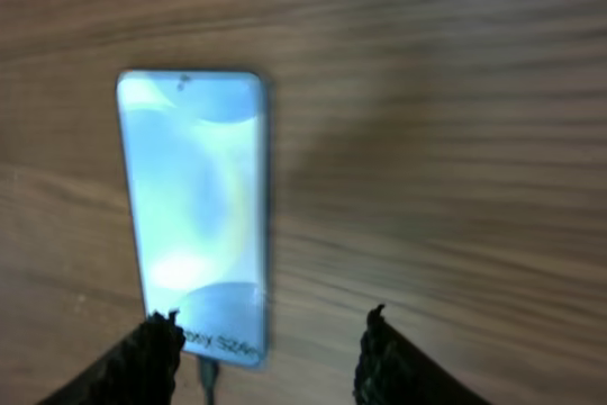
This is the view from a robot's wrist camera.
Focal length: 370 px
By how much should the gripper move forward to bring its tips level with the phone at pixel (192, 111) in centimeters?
approx. 9.0 centimeters
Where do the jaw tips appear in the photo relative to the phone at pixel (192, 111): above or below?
below
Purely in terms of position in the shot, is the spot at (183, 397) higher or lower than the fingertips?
lower
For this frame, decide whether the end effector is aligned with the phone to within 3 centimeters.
no
